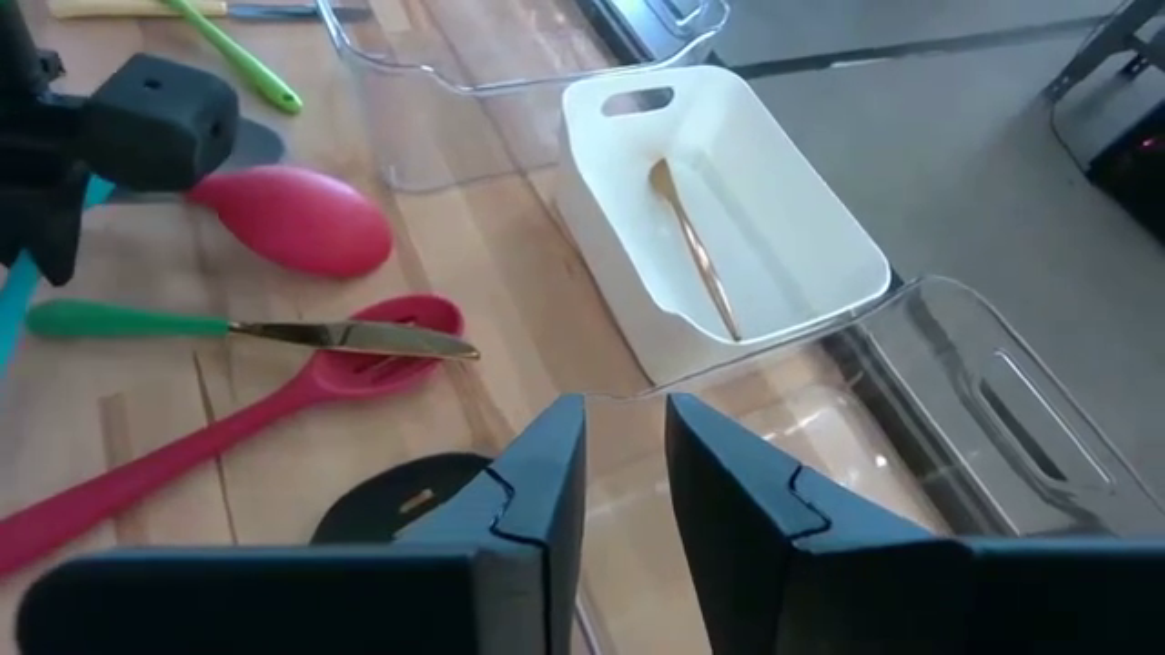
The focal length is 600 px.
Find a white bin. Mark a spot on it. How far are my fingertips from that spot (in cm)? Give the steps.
Where the fingertips would meet: pixel (636, 425), depth ≈ 10.9 cm
White bin: pixel (798, 261), depth ≈ 39.2 cm
Ahead = object depth - fingertip depth = 39.2 - 10.9 = 28.3 cm
Right of the fingertips ≈ 13.4 cm
Down from the fingertips ≈ -6.0 cm
Total distance = √(ahead² + right² + down²) = √(28.3² + 13.4² + (-6.0)²) = 31.9 cm
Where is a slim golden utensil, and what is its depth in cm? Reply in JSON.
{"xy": [661, 171], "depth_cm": 43.9}
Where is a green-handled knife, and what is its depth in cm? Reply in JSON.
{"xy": [62, 319], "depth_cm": 30.0}
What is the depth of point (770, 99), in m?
2.020
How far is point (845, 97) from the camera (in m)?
2.113
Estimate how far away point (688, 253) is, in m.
0.411
